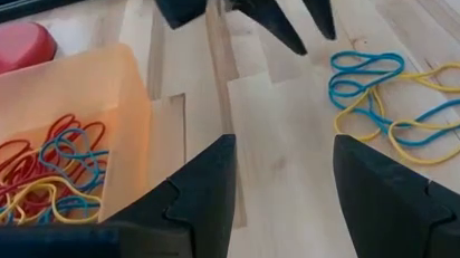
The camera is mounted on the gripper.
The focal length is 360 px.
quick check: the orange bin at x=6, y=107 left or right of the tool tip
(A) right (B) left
B
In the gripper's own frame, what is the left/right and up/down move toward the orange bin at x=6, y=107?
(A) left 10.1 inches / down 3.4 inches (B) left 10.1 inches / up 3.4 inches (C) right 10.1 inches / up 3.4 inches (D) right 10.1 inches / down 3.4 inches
A
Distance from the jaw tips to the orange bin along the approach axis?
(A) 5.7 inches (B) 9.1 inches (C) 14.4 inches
B
